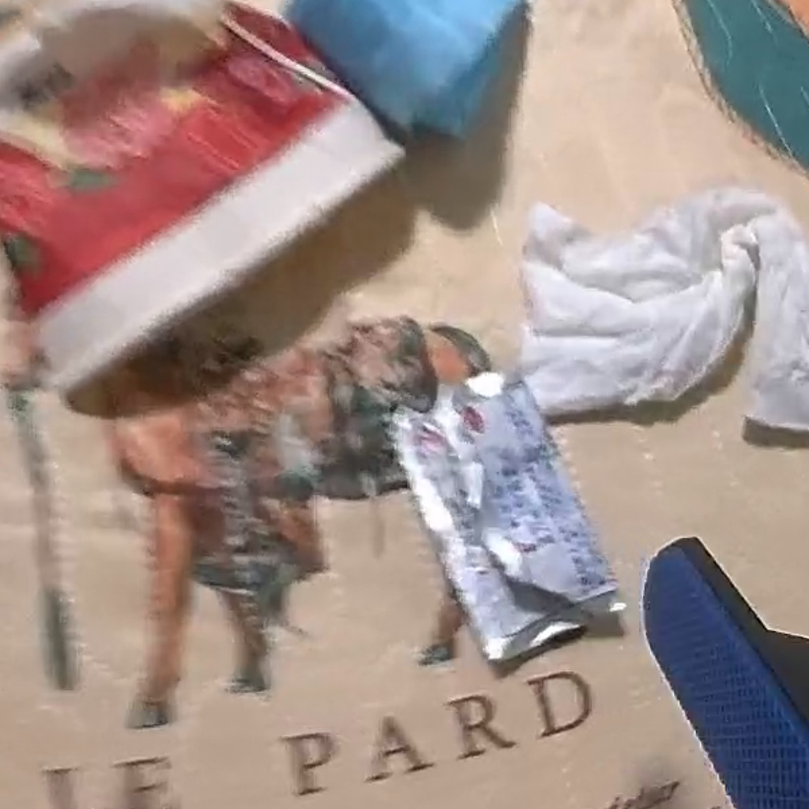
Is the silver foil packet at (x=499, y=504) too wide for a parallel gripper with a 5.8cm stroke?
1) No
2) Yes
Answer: 1
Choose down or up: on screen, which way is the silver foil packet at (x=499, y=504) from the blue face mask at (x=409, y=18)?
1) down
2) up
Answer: 1
